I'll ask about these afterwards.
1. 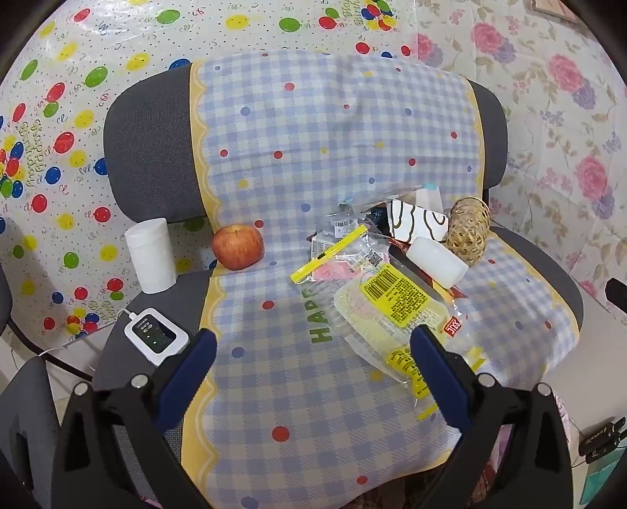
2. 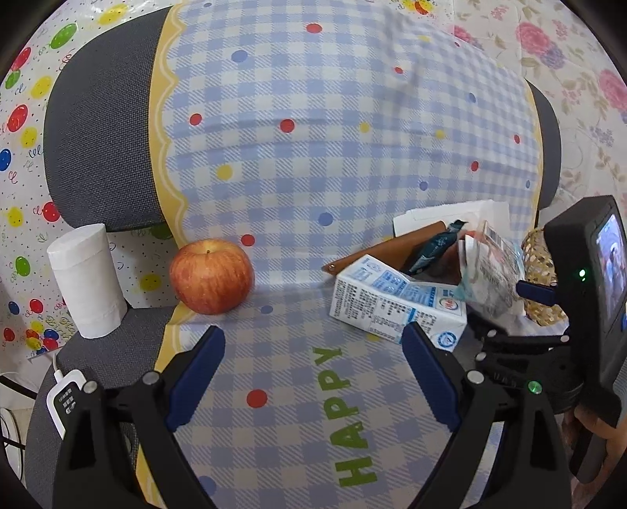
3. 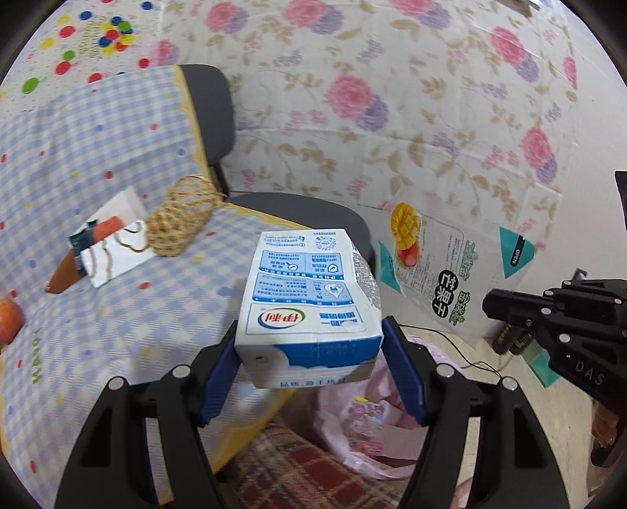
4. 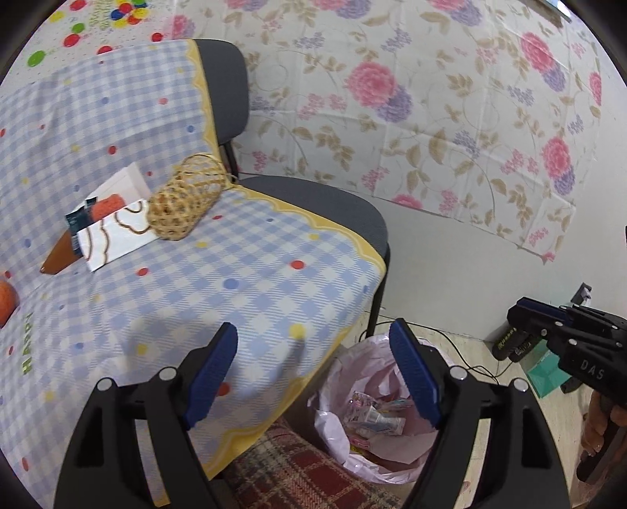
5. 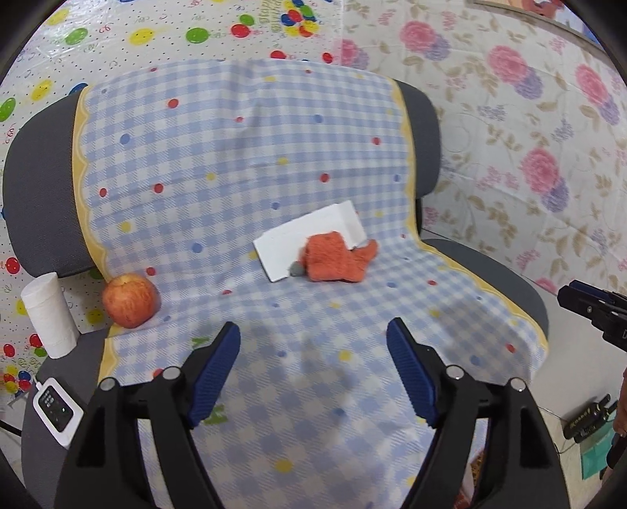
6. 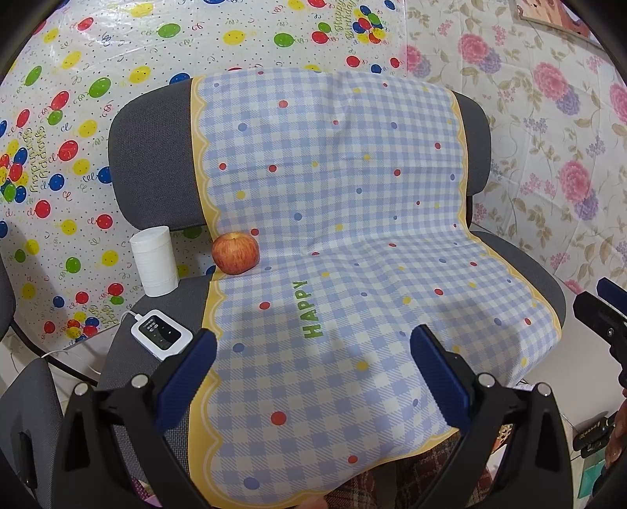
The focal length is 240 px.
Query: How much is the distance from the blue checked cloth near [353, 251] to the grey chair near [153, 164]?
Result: 15.7 inches
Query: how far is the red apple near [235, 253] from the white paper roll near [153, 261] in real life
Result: 5.5 inches
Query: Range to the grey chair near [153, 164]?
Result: 12.5 inches
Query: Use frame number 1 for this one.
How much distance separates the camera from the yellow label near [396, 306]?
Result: 9.6 inches
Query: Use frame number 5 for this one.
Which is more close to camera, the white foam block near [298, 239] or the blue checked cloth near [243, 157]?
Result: The blue checked cloth
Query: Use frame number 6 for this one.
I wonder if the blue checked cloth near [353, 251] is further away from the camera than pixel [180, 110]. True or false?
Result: True
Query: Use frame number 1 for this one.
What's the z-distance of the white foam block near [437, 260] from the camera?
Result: 10.1 inches
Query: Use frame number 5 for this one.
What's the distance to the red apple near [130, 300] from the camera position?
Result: 9.4 inches
